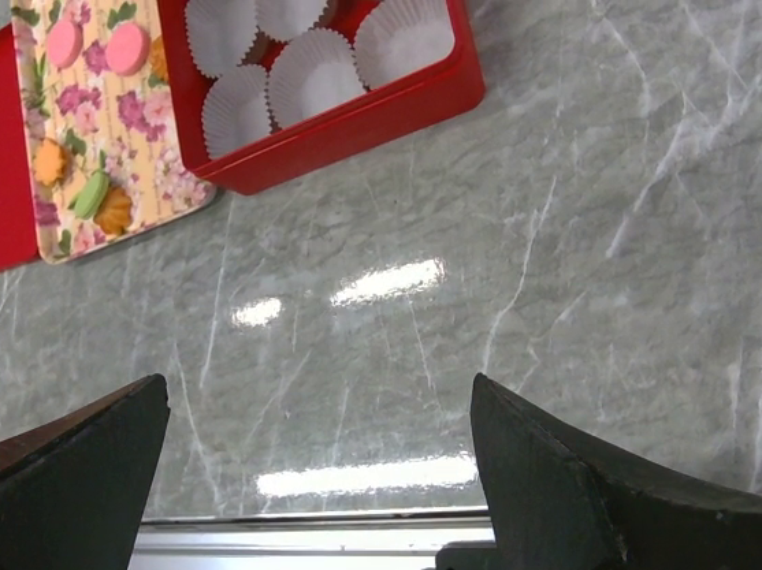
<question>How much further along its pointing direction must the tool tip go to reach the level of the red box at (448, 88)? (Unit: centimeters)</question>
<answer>22.6cm forward.</answer>
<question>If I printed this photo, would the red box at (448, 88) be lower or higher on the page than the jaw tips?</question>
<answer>In the photo, the red box at (448, 88) appears higher than the jaw tips.</answer>
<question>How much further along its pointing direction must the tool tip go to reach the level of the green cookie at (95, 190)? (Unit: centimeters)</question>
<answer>29.9cm forward.</answer>
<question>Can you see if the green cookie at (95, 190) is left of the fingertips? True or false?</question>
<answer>True</answer>
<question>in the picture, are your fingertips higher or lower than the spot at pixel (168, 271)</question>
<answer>The fingertips are lower in the picture.</answer>
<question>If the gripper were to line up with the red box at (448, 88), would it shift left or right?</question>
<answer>I'm going with right.</answer>
